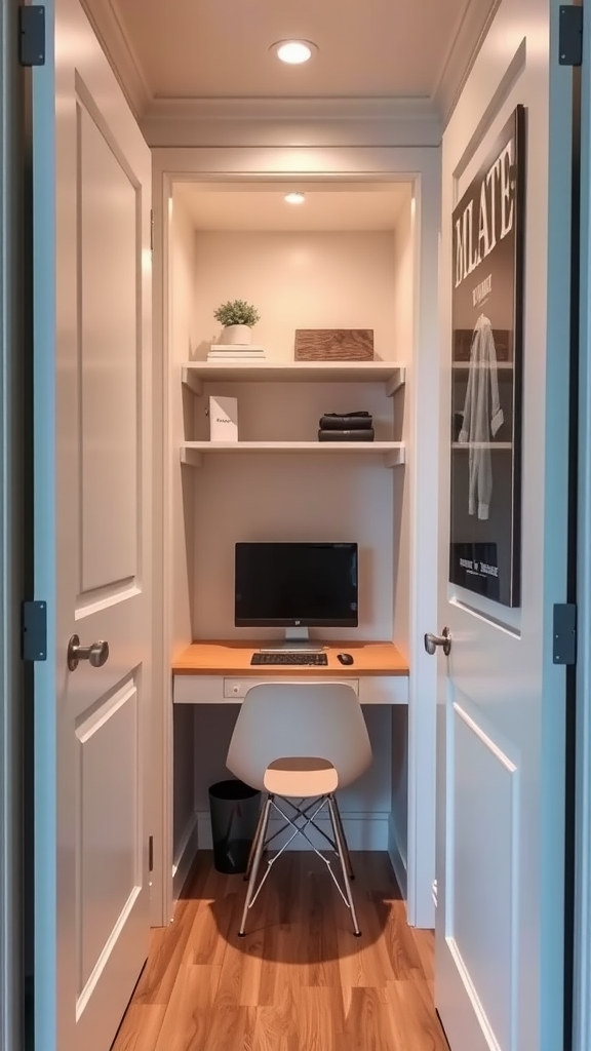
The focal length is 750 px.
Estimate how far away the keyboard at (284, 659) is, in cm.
268.2
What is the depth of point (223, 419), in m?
2.859
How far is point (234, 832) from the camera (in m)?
2.818
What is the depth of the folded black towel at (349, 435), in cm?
282.2
